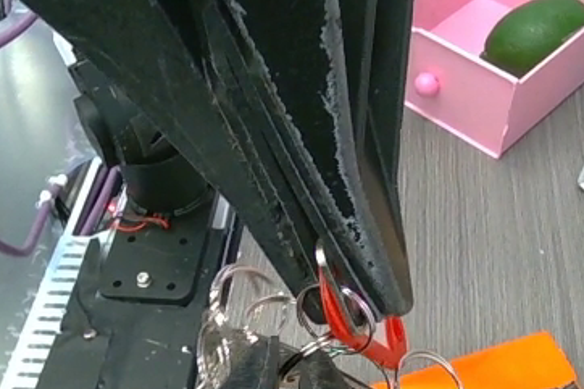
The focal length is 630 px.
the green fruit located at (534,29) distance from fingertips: 433 millimetres
